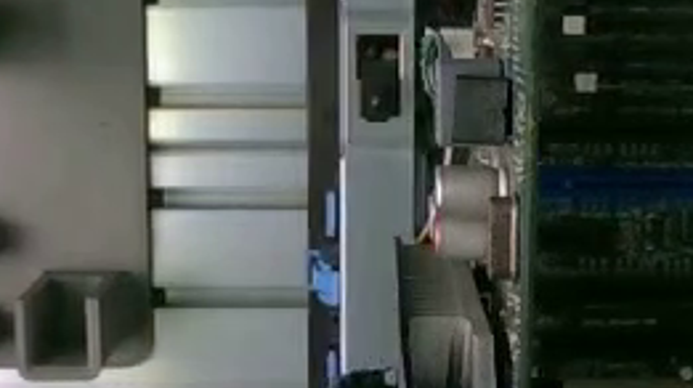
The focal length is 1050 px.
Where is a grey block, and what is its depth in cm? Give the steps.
Pixel: (83, 325)
Edge pixels: (83, 272), (83, 378)
Size in pixels = 378 − 272 = 106 px
Real size ≈ 4.1 cm
Depth = focal length × real size / size in pixels = 1050 × 4.1 / 106 = 40.6 cm
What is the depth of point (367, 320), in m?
0.24
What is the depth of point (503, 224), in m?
0.14
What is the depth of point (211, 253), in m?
0.41
